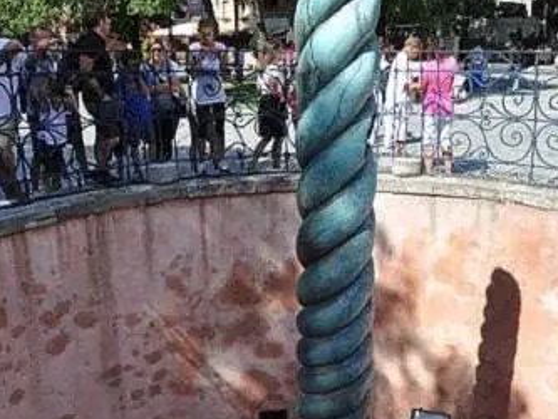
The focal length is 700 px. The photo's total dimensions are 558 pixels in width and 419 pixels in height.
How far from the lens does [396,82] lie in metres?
7.57

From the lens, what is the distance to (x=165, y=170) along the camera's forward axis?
6.52 meters

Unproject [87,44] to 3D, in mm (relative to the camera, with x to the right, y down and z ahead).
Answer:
(-1732, -1507, 6792)

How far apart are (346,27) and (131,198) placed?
3968mm

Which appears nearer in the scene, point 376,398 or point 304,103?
point 304,103

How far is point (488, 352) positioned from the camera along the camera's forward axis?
6.48 m

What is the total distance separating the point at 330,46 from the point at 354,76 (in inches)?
5.5

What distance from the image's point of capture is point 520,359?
246 inches

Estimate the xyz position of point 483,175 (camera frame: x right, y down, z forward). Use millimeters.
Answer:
(1943, -319, 6507)

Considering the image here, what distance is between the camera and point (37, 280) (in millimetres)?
5840

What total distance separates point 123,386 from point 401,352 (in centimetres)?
269

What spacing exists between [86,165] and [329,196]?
4085mm

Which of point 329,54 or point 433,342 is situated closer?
point 329,54

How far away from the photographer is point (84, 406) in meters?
6.37

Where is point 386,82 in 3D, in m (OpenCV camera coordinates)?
(1.22, -1.40, 7.86)

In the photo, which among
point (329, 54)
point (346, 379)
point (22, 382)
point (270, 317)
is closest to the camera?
point (329, 54)

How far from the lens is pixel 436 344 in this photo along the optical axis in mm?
6715

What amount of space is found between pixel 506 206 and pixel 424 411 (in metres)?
2.22

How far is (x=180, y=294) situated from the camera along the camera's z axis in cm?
666

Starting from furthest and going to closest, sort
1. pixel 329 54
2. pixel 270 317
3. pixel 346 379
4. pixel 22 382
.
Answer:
pixel 270 317 > pixel 22 382 > pixel 346 379 > pixel 329 54

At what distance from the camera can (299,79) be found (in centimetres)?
271

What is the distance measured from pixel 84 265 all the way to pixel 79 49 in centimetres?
184

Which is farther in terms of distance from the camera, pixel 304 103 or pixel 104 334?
pixel 104 334
